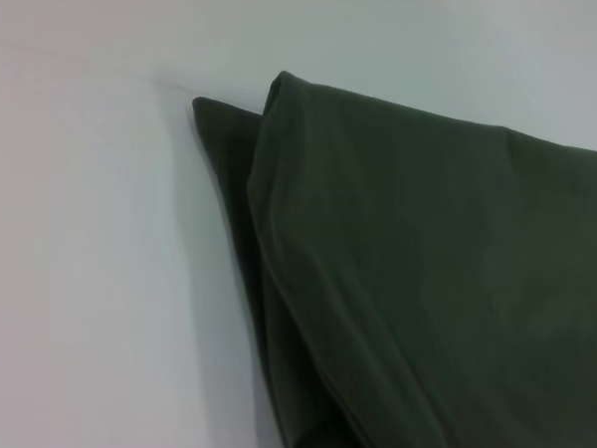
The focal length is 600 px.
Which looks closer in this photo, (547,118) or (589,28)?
(547,118)

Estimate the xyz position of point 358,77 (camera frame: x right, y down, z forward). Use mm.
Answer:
(37, -90, 371)

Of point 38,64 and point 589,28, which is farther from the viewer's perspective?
point 589,28

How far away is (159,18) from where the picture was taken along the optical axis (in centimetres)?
31.0

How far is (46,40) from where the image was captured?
0.266 metres

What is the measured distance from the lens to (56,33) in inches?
10.65

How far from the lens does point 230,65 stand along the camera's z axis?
0.316 meters

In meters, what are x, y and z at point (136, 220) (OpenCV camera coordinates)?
(-0.062, -0.001, 0.234)

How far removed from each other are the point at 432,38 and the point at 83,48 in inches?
10.65

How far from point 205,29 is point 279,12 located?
0.206ft

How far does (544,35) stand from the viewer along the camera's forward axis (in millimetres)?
575

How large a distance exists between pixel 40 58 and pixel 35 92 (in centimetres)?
2.0

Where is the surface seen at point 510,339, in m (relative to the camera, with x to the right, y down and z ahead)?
(0.101, 0.055, 0.290)

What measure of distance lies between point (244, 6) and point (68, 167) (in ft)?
0.553

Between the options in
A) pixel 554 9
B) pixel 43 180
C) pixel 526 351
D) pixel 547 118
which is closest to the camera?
pixel 43 180

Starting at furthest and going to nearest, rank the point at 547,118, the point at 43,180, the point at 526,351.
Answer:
the point at 547,118, the point at 526,351, the point at 43,180

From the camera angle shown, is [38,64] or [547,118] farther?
[547,118]

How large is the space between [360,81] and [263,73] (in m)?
0.071

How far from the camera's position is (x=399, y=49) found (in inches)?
16.40

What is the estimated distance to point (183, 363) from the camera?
0.211 metres

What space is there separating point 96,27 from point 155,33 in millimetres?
29

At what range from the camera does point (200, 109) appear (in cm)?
28.2

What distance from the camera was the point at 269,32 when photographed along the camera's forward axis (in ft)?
1.150
